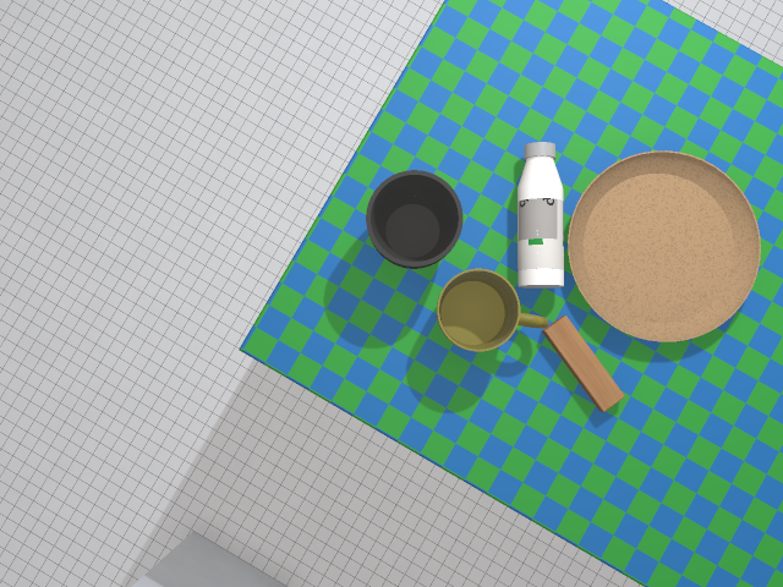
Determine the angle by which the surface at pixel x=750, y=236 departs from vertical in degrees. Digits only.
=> 41
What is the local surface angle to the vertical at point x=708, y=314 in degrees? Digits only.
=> 50
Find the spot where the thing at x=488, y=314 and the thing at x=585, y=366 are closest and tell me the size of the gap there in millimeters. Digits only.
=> 8
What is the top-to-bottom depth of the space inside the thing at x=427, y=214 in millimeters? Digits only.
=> 79
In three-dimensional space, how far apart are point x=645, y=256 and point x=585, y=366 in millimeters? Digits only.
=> 124
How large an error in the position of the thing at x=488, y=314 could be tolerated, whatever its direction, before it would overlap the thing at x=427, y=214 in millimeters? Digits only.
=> 19
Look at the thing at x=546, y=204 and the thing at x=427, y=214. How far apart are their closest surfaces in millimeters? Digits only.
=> 62
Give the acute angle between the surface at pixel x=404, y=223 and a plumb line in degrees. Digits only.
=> 90
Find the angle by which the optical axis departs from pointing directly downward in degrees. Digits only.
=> 4
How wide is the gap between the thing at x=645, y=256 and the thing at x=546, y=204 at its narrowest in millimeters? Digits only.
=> 4
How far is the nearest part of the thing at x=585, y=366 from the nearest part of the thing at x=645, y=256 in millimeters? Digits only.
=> 23
